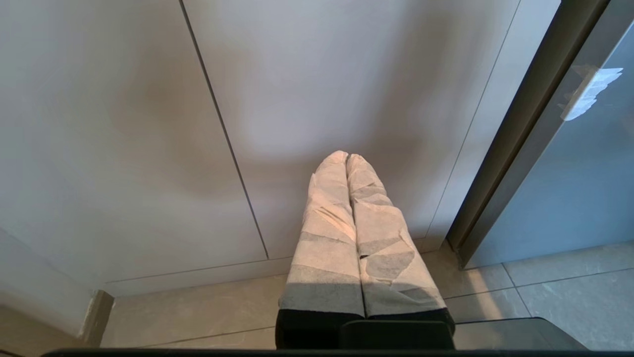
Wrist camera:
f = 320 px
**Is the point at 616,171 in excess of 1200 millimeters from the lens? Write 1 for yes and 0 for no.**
0

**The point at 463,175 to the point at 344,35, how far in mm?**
Somewhere around 464 millimeters.

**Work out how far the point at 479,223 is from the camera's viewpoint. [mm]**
Around 841 millimeters.

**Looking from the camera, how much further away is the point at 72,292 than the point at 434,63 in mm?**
The point at 72,292 is 316 millimeters farther back.

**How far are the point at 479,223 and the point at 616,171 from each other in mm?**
Around 294 millimeters, point to point.

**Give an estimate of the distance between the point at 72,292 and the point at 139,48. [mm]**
That's roughly 712 millimeters.

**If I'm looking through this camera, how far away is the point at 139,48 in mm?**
Depth: 411 millimeters.

